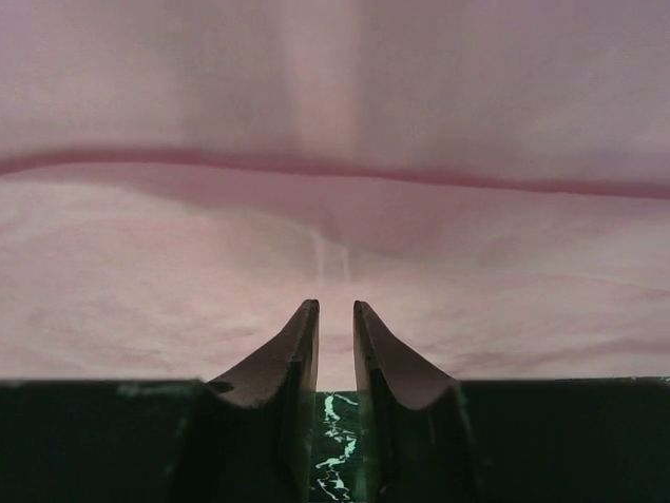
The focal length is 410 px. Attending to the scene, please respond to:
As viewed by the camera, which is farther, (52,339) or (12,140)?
(52,339)

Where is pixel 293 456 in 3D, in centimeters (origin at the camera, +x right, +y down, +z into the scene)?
(-0.7, 3.3, 6.6)

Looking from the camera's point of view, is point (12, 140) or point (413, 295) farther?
point (413, 295)

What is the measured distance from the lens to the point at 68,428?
3.2 cm

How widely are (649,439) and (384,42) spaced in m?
0.106

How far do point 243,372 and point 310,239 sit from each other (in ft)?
0.249

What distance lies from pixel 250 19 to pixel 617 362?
0.216 meters

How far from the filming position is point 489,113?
0.397 feet

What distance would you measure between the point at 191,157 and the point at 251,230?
33mm

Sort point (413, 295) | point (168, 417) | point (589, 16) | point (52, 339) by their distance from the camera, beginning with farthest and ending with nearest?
point (52, 339), point (413, 295), point (589, 16), point (168, 417)

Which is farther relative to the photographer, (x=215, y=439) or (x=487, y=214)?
(x=487, y=214)

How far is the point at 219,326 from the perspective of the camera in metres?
0.185

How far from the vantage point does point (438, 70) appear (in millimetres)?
113

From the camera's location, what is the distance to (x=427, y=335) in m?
0.186

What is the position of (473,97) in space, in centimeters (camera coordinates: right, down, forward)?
(4.0, -4.4, 11.8)

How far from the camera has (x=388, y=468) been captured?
0.202 ft

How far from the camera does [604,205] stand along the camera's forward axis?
0.457ft

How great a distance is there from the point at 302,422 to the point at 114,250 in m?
0.117

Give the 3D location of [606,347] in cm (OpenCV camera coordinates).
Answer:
(12.7, 4.5, 18.9)

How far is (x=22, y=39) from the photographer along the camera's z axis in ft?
0.363

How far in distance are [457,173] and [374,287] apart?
0.057m

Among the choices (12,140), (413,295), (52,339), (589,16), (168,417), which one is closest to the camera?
(168,417)

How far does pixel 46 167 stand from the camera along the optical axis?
0.136 metres
